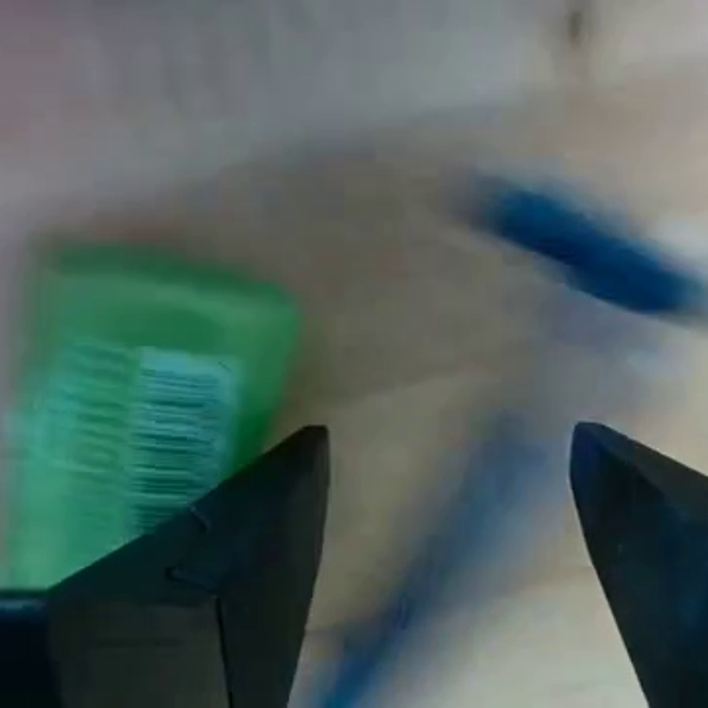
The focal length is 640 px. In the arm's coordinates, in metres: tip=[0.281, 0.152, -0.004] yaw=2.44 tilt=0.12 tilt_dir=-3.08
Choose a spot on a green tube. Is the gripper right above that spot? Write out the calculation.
Green tube: at (142, 425)
Where the gripper would land: (459, 445)
Error right in the picture ≈ -0.049 m
Error up in the picture ≈ 0.013 m
Picture right, in the arm's axes = (cos(yaw), sin(yaw)) = (cos(2.44), sin(2.44)) = (-0.764, 0.645)
Picture up, in the arm's axes = (-sin(yaw), cos(yaw)) = (-0.645, -0.764)
Move = error right × picture right + error up × picture up = -0.049 × (-0.764, 0.645) + 0.013 × (-0.645, -0.764) = (0.029, -0.042) m
Target = tip + move = (0.281, 0.152) + (0.029, -0.042) = (0.310, 0.110) m
Distance to move = √(0.029² + (-0.042)²) = 0.051 m
Lined up (within 0.02 m)? 0.051 ≥ 0.02, so no
